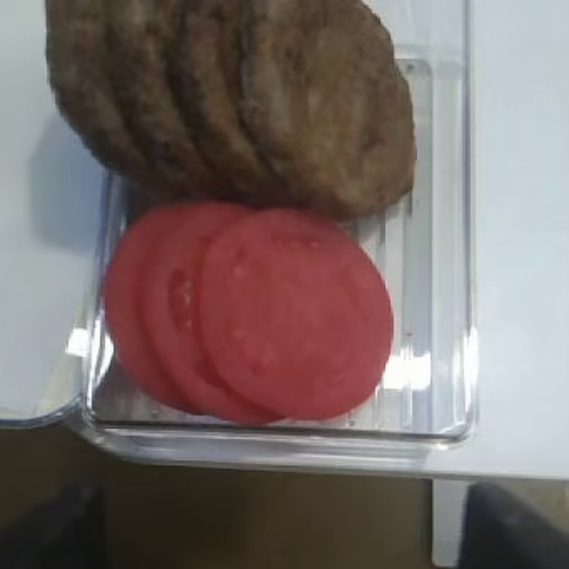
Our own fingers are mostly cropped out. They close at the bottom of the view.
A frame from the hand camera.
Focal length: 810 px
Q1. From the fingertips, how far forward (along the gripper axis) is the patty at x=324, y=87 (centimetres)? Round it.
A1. ~22 centimeters

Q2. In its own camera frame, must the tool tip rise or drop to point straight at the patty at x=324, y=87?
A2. Up

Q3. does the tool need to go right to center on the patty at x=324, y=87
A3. Yes

